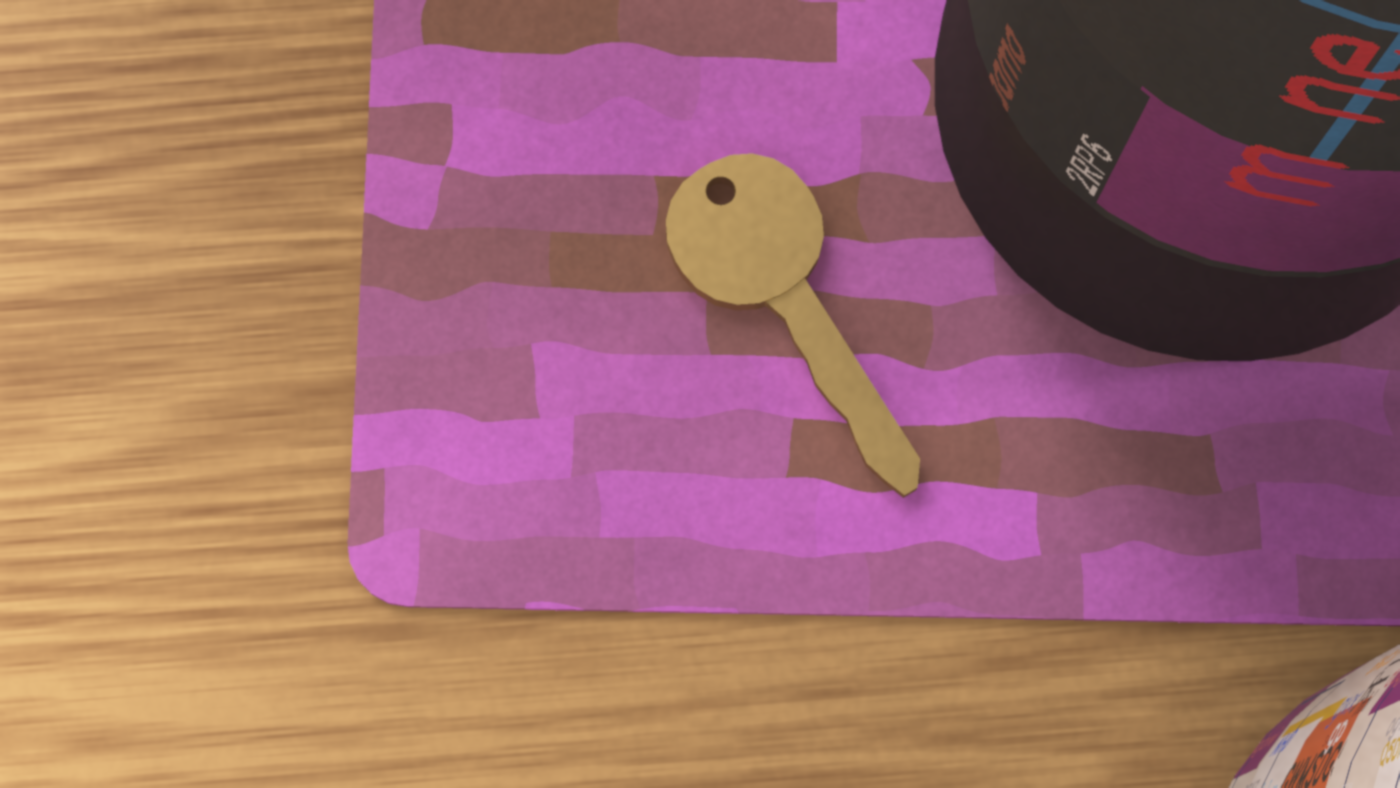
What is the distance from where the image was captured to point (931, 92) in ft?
1.19

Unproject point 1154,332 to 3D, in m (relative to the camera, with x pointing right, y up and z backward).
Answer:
(0.058, 0.008, -0.345)

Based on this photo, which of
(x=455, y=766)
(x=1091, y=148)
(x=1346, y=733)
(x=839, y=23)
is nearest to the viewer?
(x=1346, y=733)

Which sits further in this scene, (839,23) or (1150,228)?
(839,23)

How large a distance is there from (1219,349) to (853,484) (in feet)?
0.17

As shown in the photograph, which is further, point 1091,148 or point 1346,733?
point 1091,148

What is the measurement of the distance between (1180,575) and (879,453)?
0.137 feet

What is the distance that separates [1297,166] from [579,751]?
121 mm

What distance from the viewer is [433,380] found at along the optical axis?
0.35m

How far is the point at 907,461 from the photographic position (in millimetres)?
346

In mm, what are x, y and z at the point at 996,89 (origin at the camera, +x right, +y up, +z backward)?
(35, 36, -318)

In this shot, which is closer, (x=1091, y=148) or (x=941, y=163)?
(x=1091, y=148)

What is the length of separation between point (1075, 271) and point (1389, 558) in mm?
56

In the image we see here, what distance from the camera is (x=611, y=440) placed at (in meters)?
0.35

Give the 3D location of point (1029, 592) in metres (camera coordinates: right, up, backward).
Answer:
(0.042, -0.025, -0.345)

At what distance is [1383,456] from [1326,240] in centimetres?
5.9

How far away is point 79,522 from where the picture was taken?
0.35 meters

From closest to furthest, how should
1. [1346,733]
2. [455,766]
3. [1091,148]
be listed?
[1346,733] → [1091,148] → [455,766]

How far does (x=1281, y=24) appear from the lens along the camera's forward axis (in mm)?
248

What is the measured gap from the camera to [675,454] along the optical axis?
13.74 inches

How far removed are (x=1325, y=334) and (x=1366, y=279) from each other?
0.03 m

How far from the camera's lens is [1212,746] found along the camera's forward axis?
342 mm

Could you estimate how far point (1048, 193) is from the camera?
0.32 metres
